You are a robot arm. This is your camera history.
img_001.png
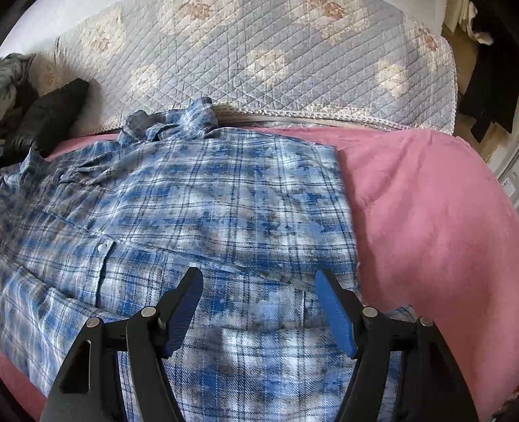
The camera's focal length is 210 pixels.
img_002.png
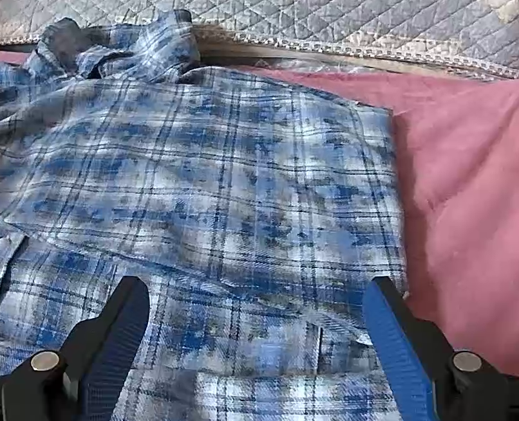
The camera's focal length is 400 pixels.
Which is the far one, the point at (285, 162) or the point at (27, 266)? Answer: point at (285, 162)
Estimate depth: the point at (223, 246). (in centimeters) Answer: 23.5
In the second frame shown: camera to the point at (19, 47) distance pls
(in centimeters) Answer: 44.0
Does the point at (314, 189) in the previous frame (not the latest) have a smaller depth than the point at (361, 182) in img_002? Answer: Yes.
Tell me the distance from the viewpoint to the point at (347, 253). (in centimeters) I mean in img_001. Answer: 16.6
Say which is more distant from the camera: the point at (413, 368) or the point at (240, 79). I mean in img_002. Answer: point at (240, 79)
